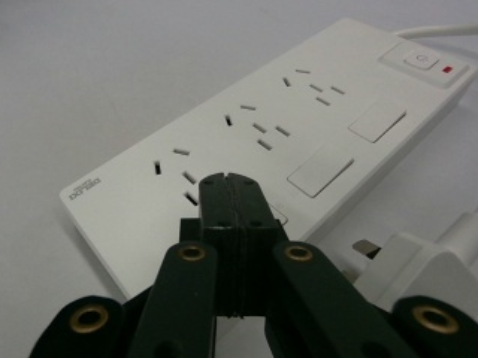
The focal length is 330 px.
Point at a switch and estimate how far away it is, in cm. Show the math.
Location: (329, 161)
Edge pixels: (311, 158), (330, 181)
Size in the image = sqrt((330 - 311)^2 + (181 - 158)^2) = 30 px
Real size: about 1.3 cm
Distance from the camera = focal length * real size / size in the image = 330 * 1.3 / 30 = 14.3 cm
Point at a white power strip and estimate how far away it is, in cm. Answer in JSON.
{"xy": [311, 127], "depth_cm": 15.3}
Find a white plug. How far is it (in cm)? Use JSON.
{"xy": [417, 266], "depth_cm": 9.4}
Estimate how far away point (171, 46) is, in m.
0.248
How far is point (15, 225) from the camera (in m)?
0.159
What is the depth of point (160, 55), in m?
0.241
